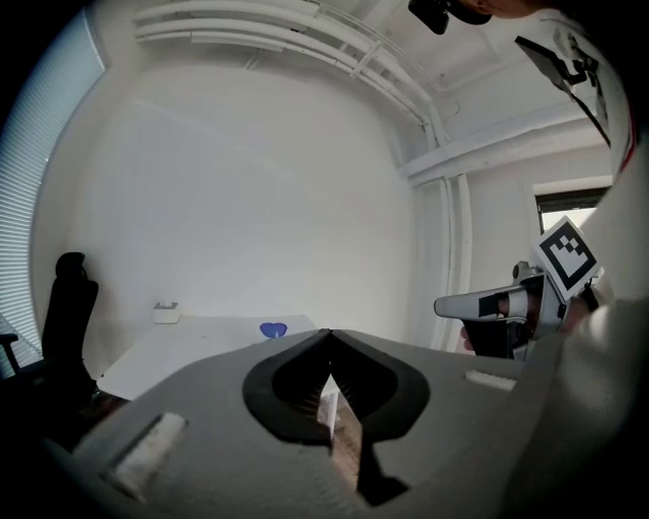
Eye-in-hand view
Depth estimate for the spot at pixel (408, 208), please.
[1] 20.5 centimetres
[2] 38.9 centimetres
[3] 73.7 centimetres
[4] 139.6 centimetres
[4] 139.6 centimetres

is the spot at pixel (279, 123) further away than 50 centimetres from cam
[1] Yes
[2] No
[1] Yes

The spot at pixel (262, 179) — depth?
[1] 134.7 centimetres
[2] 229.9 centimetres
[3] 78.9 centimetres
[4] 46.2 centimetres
[3] 78.9 centimetres

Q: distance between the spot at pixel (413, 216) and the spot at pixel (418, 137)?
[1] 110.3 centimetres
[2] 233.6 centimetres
[1] 110.3 centimetres

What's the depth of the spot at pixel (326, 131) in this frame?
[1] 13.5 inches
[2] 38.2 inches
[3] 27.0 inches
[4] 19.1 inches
[2] 38.2 inches

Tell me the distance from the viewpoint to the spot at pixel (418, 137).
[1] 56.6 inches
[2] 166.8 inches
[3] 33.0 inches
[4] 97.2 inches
[1] 56.6 inches

